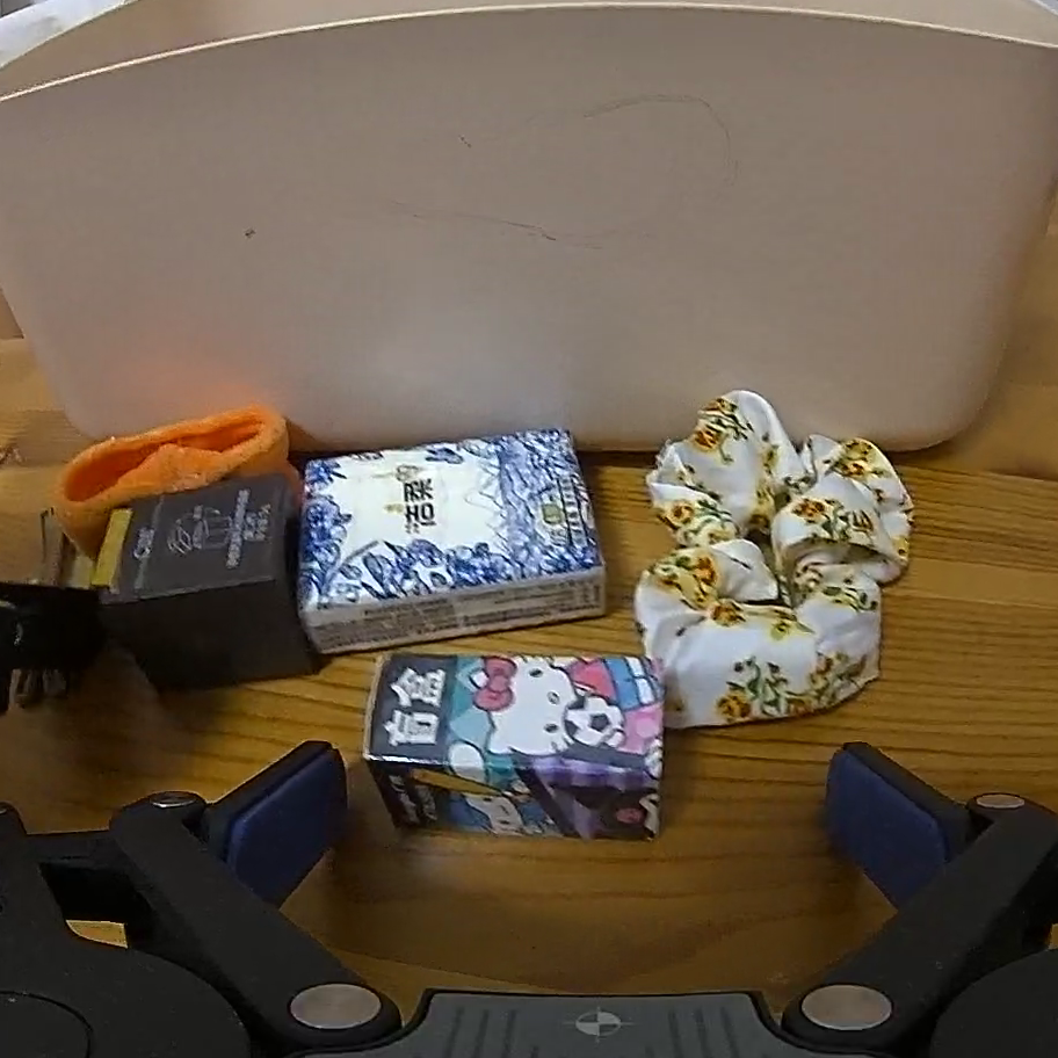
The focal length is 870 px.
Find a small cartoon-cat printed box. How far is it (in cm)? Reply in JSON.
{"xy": [470, 743], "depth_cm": 13.9}
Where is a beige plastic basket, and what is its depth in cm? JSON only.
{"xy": [586, 176], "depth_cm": 15.5}
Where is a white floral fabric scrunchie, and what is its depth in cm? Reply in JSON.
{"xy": [760, 617], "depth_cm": 16.3}
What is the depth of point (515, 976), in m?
0.133
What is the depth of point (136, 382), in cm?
19.9
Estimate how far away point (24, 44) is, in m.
0.399
